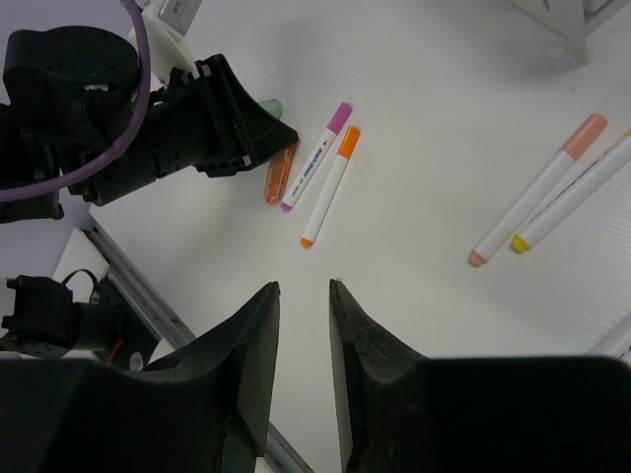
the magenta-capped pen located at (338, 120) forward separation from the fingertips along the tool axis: 10 in
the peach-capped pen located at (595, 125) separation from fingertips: 9 in
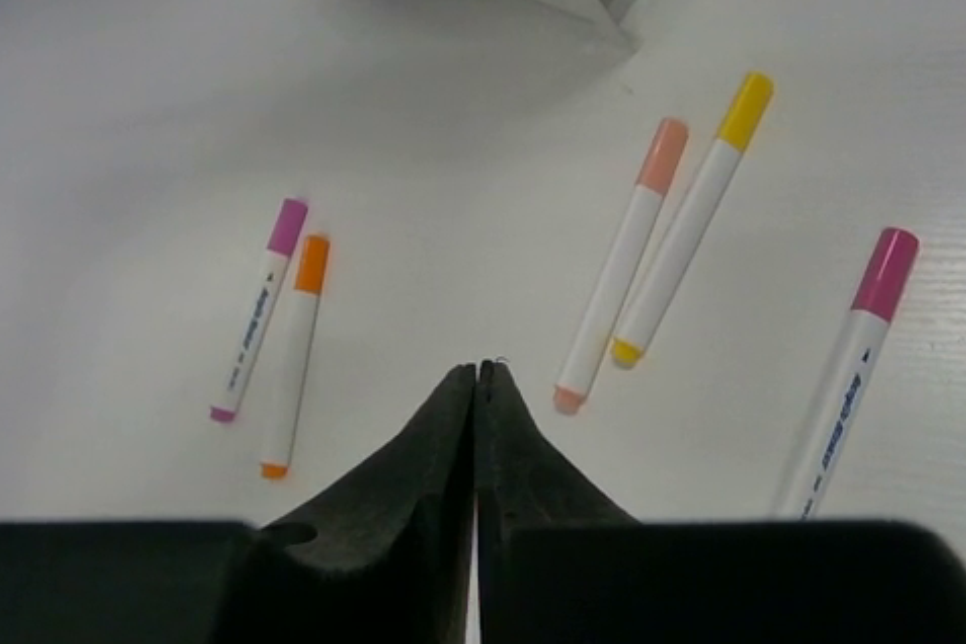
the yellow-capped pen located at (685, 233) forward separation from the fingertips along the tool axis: 5 in
